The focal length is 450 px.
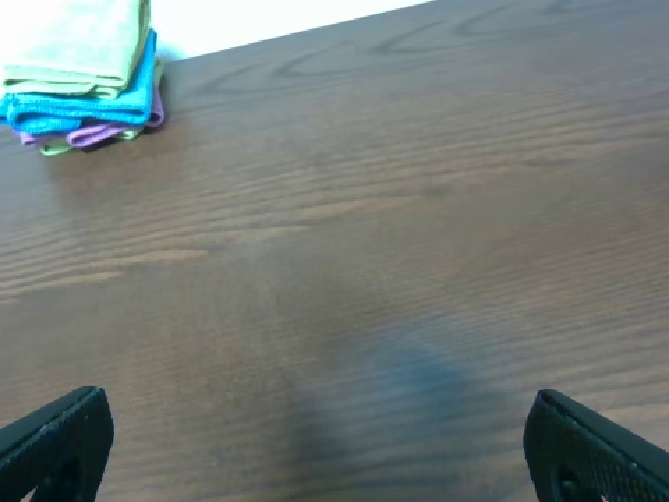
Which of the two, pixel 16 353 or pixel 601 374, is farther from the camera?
pixel 16 353

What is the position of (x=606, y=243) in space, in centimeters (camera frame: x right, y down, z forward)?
(16.7, -0.5, 28.3)

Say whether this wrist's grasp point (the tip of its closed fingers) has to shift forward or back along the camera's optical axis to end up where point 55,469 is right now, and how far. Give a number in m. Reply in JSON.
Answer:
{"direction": "back", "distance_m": 0.020}

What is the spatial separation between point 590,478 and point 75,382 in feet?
0.877

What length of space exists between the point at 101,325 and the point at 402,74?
359mm

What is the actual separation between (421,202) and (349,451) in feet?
0.588

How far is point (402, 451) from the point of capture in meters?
0.213

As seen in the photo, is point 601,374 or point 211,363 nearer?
point 601,374

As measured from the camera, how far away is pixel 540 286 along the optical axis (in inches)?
10.52

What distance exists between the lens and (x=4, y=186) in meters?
0.408

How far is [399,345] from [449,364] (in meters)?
0.028

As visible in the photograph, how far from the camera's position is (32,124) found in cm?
38.1

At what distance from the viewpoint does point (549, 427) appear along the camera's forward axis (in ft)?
0.289

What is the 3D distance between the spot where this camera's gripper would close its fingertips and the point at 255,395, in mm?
156

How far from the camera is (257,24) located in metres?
0.562

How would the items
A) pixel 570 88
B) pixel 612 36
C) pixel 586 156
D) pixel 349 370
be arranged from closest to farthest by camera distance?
pixel 349 370, pixel 586 156, pixel 570 88, pixel 612 36

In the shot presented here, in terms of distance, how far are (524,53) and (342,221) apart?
0.937 feet

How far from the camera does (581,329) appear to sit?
0.246 m

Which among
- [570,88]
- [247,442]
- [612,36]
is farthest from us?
[612,36]

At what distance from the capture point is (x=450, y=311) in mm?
263

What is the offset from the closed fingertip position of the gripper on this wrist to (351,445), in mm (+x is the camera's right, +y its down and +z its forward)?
(13, 59, 122)

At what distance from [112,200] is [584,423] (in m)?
0.381

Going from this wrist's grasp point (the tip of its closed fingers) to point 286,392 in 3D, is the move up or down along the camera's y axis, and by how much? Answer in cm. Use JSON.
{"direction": "down", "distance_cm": 4.1}

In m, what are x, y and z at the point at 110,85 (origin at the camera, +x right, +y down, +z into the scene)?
(-0.191, -0.141, 0.376)

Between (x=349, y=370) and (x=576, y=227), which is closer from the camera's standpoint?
(x=349, y=370)

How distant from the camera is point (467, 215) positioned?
313 mm

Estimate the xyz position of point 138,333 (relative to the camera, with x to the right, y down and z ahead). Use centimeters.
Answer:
(-12.2, 5.2, 27.6)
